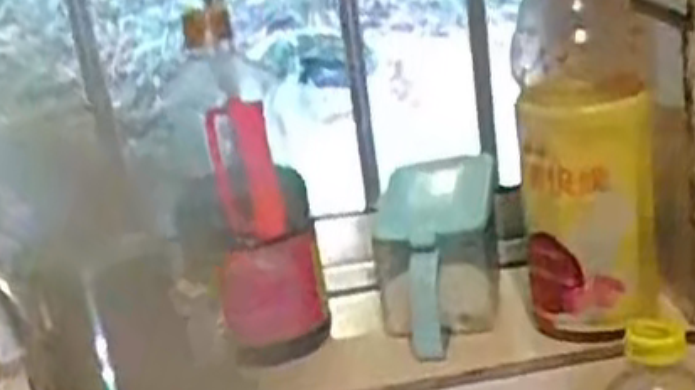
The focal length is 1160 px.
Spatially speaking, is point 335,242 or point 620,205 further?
point 335,242

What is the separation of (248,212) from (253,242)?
2.6 cm

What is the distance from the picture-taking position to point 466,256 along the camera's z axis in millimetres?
869

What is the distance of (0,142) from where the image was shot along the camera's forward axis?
909mm

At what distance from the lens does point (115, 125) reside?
0.860m

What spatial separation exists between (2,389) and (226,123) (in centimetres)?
27.7

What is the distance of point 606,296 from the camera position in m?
0.837

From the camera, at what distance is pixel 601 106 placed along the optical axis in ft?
2.616

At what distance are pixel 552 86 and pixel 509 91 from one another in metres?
0.054

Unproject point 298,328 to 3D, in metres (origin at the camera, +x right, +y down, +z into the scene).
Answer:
(-0.036, 0.100, 0.870)

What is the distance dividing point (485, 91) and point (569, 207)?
0.357 ft

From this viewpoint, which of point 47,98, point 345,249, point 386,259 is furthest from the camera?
point 345,249

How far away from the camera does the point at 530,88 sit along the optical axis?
80.9cm

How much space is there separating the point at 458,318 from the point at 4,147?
368 mm

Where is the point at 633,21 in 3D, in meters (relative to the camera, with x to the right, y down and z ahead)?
(0.195, -0.119, 0.786)

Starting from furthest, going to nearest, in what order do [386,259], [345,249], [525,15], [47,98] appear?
[345,249], [47,98], [386,259], [525,15]

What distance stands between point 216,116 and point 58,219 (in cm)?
19.9

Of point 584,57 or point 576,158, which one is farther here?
point 576,158

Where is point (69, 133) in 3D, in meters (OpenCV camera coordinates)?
(-0.207, -0.045, 0.900)

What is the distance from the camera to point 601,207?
0.861m

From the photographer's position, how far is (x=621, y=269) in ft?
3.100

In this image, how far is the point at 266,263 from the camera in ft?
2.745

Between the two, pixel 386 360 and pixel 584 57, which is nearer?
pixel 584 57
